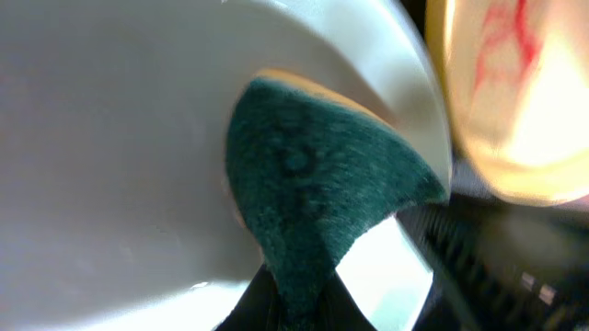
Point [128, 291] sits 8.0 centimeters from the camera.
Point [115, 131] is at a depth of 6.8 centimeters.
From point [255, 90] to point [532, 219] it is 8.9 centimeters.
The actual distance between point [38, 121] and point [128, 291] is close to 4.8 centimeters.
Going straight from point [77, 167] to point [115, 131] covers 1.1 centimeters.
Point [255, 90] has a depth from the camera of 8.2 centimeters.
